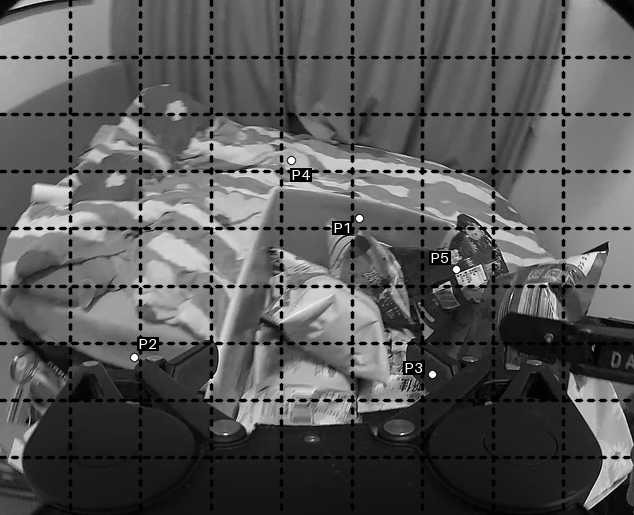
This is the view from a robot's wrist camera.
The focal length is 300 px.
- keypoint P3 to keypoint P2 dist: 68.7 centimeters
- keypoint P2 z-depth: 58.8 centimeters
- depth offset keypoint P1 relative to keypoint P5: 11.5 centimeters
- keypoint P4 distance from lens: 100.4 centimeters
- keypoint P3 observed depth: 11.0 centimeters
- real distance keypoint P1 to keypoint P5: 15.5 centimeters
